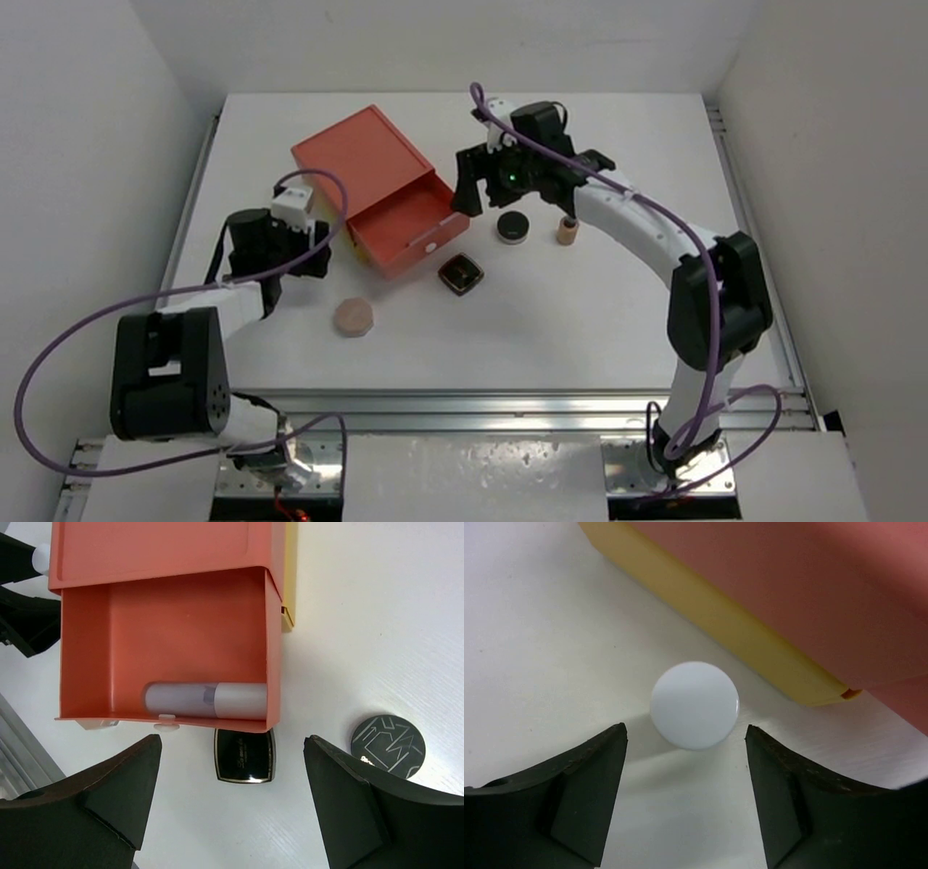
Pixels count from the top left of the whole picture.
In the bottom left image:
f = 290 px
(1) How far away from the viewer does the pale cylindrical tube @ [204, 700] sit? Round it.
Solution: ~9 inches
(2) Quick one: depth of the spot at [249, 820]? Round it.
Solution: ~13 inches
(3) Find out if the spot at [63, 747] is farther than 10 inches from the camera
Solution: yes
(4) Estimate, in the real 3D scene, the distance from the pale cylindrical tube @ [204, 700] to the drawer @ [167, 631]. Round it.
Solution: ~4 inches
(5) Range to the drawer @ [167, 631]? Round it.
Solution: ~11 inches
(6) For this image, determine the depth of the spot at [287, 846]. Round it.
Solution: ~12 inches
